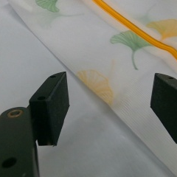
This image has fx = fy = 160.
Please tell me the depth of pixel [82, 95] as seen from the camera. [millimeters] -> 149mm
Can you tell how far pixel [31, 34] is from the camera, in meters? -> 0.19m
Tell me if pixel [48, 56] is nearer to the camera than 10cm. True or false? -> false
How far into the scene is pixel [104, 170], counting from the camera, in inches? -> 5in
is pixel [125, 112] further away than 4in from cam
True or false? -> true
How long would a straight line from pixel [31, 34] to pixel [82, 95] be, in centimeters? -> 10cm
